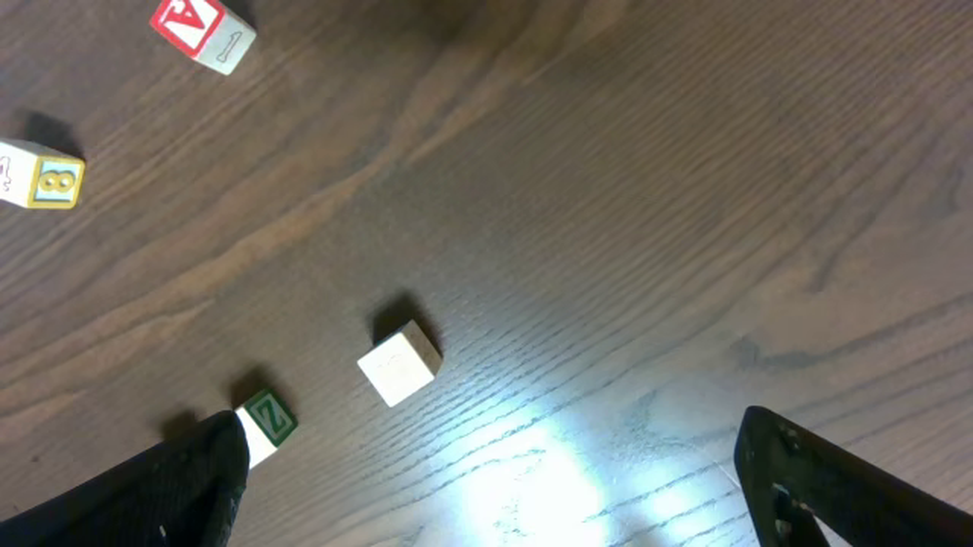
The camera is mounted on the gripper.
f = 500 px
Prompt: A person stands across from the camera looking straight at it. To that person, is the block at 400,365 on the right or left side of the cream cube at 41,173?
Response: Left.

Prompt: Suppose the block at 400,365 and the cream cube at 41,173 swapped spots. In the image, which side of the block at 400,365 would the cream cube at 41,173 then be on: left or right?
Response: Right.

